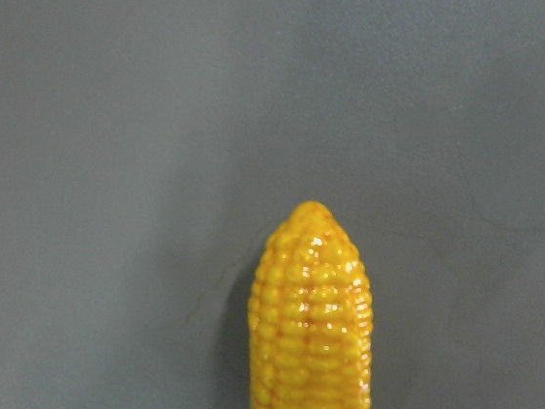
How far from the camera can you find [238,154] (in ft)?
0.575

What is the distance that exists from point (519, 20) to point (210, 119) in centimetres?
12.2

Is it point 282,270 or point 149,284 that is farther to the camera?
point 149,284

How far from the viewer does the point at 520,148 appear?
6.73 inches

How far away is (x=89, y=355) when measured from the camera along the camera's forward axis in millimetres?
183

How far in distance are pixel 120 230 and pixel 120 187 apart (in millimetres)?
18

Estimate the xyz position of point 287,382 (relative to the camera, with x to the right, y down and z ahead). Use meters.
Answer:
(0.004, 0.051, 0.128)

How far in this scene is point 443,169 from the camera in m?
0.173

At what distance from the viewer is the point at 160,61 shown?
0.174 m

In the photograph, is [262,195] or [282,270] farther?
[262,195]

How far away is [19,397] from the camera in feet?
0.610

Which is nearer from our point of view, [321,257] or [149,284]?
[321,257]

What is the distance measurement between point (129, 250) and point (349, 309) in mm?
96

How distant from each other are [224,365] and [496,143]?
13.8 cm

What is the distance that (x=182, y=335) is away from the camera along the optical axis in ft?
0.595

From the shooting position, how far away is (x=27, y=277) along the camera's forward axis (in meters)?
0.182

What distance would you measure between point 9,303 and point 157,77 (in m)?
0.112

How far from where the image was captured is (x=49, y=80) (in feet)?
0.580

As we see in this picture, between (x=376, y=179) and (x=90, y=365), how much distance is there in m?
0.139

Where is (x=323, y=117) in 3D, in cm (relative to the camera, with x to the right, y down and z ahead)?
(2.0, -3.4, 17.3)

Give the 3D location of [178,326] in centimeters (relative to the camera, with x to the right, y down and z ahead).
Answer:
(-3.8, 5.0, 18.1)
